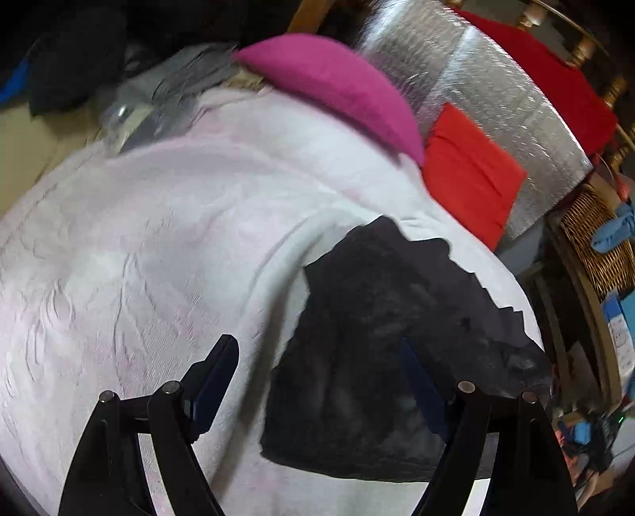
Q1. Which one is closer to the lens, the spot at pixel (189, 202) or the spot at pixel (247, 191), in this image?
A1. Of the spot at pixel (189, 202) and the spot at pixel (247, 191), the shallower in depth is the spot at pixel (189, 202).

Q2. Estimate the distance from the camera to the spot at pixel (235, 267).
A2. The distance between the lens and the spot at pixel (235, 267) is 22.3 cm.

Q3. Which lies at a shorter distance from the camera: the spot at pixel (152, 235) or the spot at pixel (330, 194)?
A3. In this photo, of the spot at pixel (152, 235) and the spot at pixel (330, 194), the one closer to the camera is the spot at pixel (152, 235).

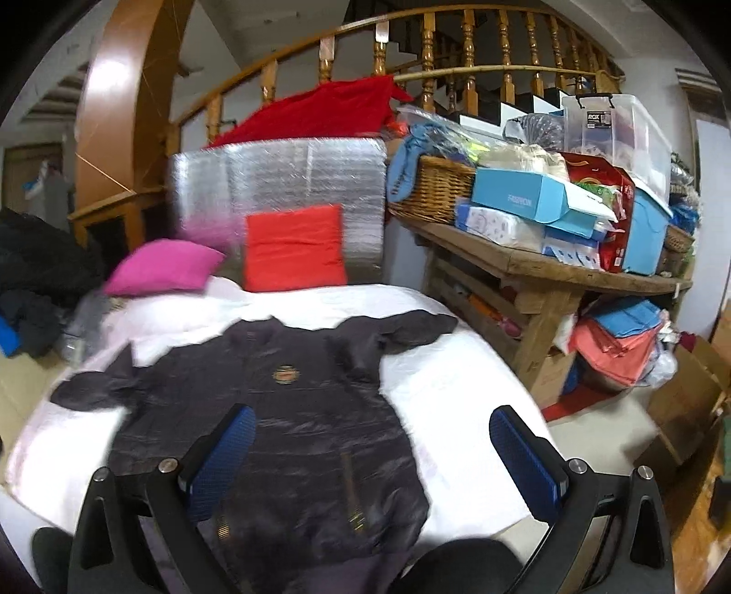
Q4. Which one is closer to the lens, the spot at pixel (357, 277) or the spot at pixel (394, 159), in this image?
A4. Of the spot at pixel (357, 277) and the spot at pixel (394, 159), the shallower in depth is the spot at pixel (394, 159).

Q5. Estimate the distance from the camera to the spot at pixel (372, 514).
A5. The distance between the lens and the spot at pixel (372, 514) is 26.7 cm.

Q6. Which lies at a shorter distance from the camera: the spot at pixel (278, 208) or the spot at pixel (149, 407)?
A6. In this photo, of the spot at pixel (278, 208) and the spot at pixel (149, 407), the one closer to the camera is the spot at pixel (149, 407).

